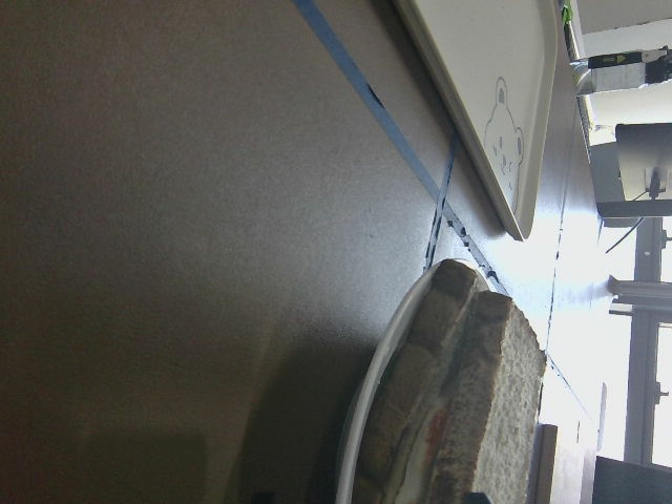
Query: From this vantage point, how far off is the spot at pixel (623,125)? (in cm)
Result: 100.2 cm
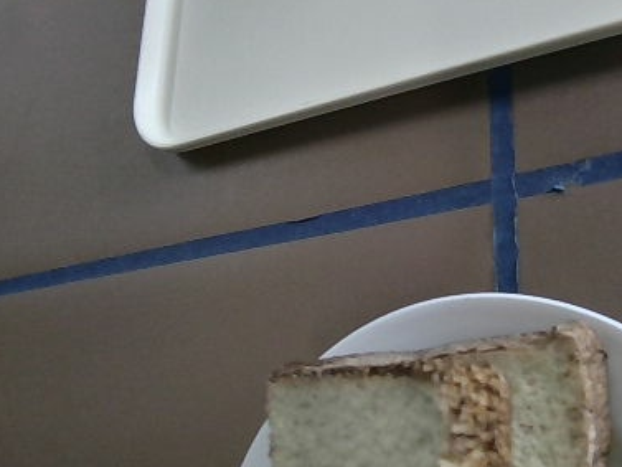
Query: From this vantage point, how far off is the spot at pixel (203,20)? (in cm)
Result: 42.2 cm
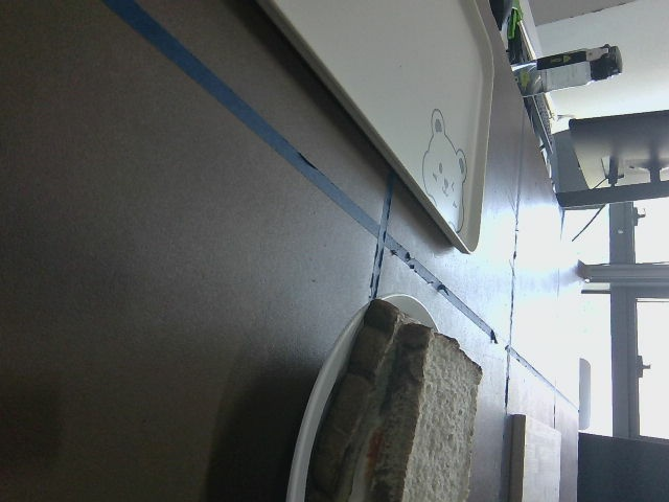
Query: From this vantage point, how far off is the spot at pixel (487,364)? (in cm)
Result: 56.3 cm
